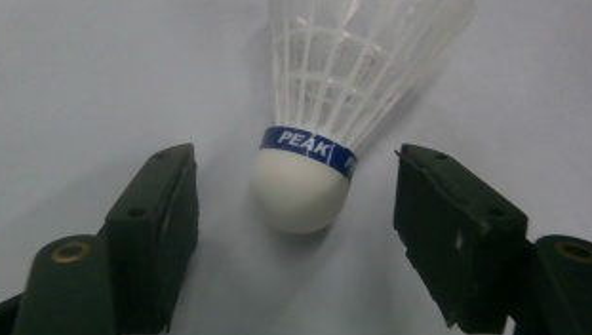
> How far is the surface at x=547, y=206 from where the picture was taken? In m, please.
The depth is 0.149m.
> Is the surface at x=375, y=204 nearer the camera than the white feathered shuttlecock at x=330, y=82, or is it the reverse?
Closer: the white feathered shuttlecock at x=330, y=82
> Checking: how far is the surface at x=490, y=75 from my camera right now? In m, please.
0.170m.
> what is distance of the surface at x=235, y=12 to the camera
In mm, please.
The surface at x=235, y=12 sits about 144mm away.
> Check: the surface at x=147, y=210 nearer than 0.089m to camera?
Yes
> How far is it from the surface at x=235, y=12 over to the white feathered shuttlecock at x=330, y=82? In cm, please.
Close to 7.4cm.
